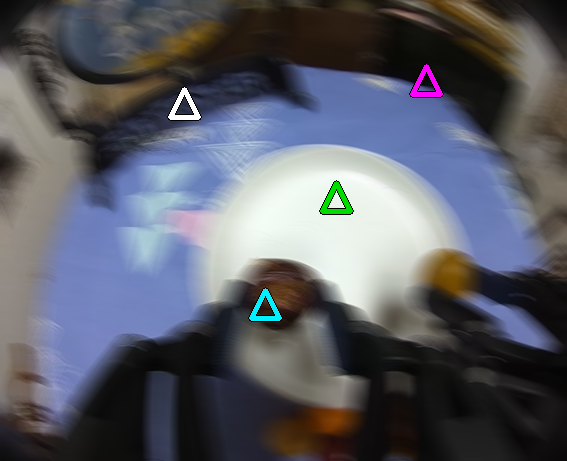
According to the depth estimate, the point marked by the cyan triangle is 0.104 m from the camera.
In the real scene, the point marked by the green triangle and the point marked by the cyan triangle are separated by 0.159 m, point to point.
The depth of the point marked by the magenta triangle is 0.675 m.
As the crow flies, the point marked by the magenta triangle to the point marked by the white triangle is 1.080 m.
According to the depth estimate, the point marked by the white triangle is 0.283 m from the camera.
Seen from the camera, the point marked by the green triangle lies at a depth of 0.227 m.
